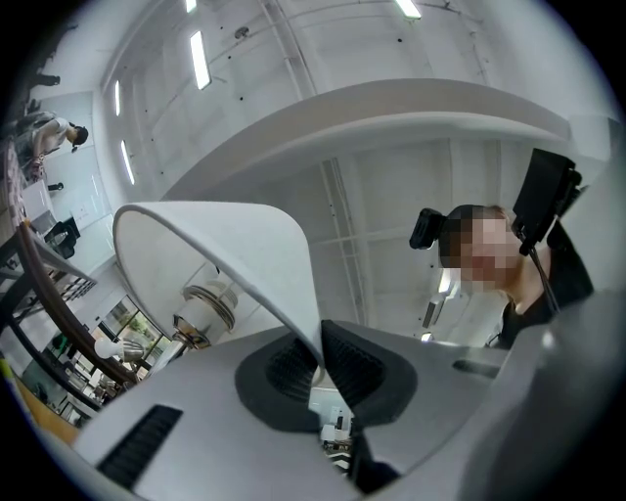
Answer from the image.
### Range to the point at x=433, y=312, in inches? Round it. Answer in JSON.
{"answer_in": 83}

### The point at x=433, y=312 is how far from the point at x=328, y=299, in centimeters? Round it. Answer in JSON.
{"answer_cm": 219}

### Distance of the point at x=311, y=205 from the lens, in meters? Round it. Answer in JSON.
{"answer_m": 2.28}

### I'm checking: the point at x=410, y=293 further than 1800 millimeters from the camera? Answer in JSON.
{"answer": true}

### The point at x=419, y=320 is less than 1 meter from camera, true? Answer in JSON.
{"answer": false}

